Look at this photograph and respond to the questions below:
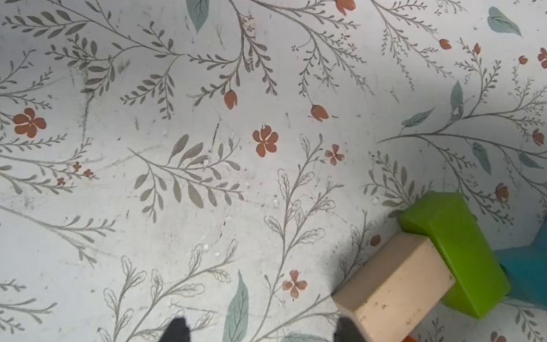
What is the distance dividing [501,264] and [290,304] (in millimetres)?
133

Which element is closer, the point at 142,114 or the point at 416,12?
the point at 142,114

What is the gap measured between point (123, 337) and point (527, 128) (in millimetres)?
295

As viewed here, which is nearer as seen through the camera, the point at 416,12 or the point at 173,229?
the point at 173,229

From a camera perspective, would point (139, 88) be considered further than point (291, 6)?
No

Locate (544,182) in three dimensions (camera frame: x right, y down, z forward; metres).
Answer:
(0.195, 0.006, 0.292)

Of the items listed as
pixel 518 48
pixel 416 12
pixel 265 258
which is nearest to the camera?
pixel 265 258

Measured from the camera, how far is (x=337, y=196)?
9.54 inches

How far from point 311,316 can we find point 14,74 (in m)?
0.20

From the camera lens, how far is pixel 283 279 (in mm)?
231

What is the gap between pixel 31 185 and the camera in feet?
0.63

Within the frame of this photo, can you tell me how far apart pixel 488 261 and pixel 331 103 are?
0.406 feet

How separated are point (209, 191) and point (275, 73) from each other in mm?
77

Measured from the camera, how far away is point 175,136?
0.21 meters

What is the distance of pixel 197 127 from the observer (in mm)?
218

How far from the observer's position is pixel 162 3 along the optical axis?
0.21m

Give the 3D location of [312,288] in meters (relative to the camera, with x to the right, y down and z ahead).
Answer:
(0.022, 0.062, 0.236)

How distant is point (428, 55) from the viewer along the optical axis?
267 millimetres

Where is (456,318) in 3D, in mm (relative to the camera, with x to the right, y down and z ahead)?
(115, 85, 264)

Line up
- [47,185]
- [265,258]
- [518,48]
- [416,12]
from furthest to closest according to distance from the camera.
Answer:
[518,48]
[416,12]
[265,258]
[47,185]

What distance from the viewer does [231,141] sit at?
0.22 meters

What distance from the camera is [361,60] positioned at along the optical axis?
0.825ft

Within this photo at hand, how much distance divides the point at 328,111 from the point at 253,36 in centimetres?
6.4
